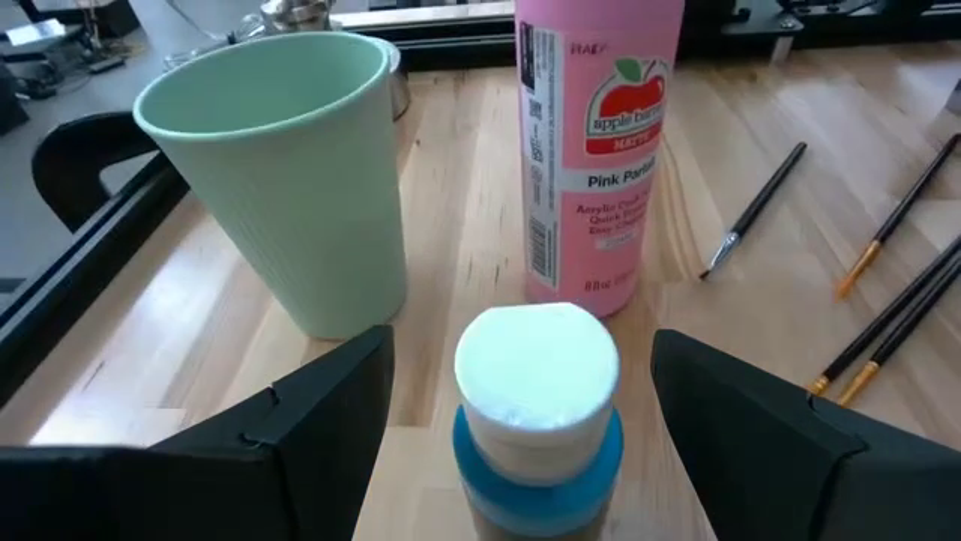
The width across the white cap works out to 0.02 m.
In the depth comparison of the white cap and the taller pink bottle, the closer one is the white cap.
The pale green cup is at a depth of 0.15 m.
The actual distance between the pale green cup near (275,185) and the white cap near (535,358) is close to 0.11 m.
